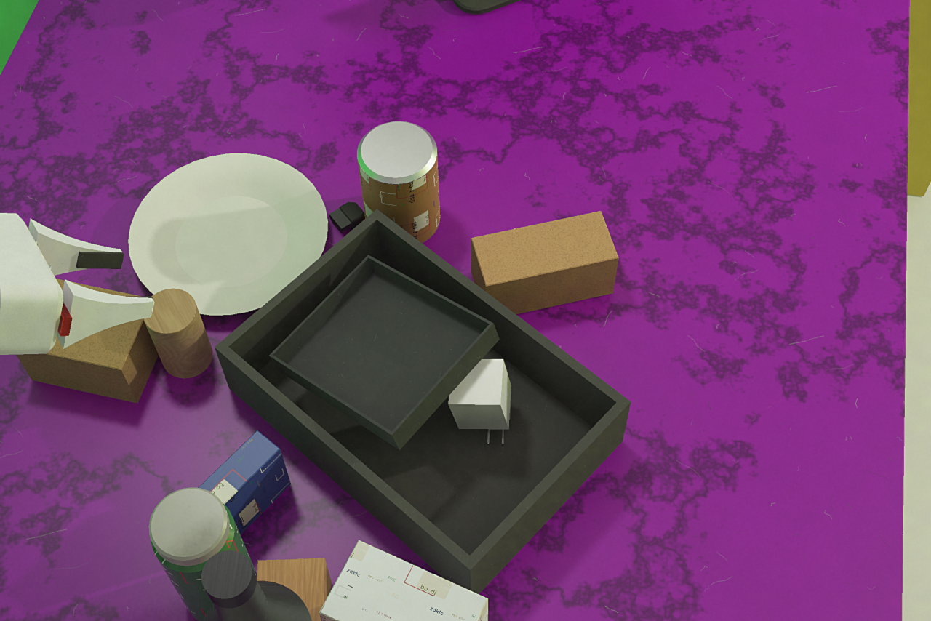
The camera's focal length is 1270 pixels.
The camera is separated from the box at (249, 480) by 104 centimetres.
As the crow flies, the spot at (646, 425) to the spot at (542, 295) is 15 centimetres.
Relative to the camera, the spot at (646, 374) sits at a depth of 116 centimetres.
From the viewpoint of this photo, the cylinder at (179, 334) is 110 centimetres away.
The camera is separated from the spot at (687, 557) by 107 centimetres.
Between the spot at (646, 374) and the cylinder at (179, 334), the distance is 42 centimetres.
